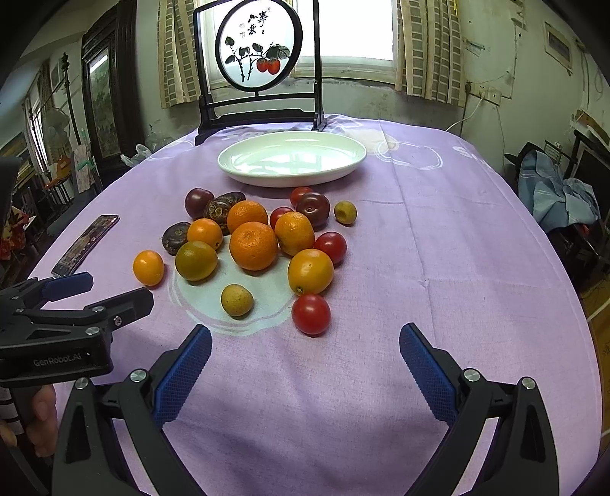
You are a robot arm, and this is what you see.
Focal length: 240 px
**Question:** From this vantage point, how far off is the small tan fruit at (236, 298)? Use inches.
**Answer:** 6.9 in from the camera.

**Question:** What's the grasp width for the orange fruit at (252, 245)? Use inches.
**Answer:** That'd be about 1.7 in.

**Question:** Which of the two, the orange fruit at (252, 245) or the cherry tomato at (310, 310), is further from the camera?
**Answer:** I think the orange fruit.

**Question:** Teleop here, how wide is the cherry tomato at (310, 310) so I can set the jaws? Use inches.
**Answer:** Something like 1.1 in.

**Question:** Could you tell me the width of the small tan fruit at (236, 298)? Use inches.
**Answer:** Something like 1.0 in.

